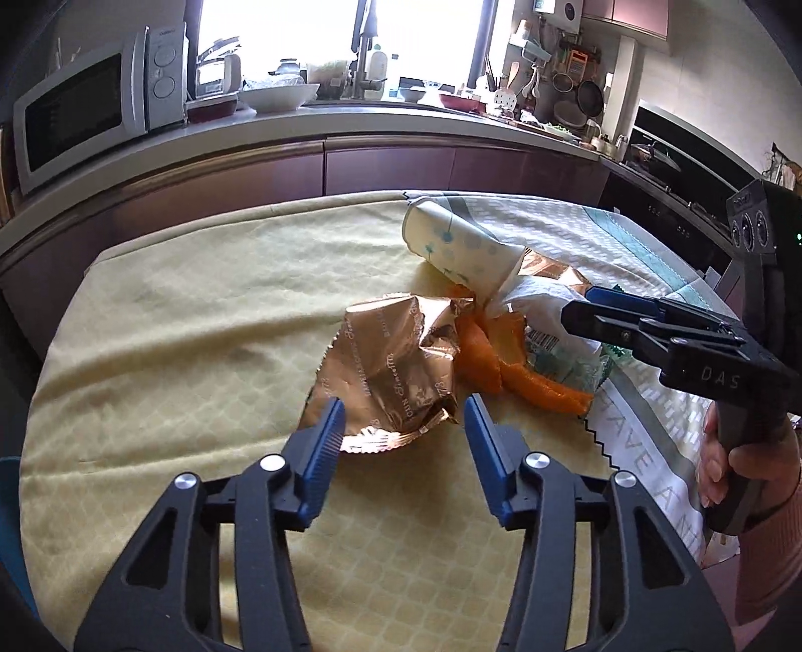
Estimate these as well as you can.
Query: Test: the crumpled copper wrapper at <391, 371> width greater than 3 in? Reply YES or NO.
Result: NO
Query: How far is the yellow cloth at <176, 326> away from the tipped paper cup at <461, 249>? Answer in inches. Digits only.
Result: 7.7
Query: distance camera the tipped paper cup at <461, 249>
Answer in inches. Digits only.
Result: 7.5
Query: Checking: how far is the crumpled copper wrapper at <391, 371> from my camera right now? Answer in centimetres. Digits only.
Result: 13.7
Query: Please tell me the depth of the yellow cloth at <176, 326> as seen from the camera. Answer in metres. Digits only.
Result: 0.165
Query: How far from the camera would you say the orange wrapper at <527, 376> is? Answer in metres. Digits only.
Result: 0.163
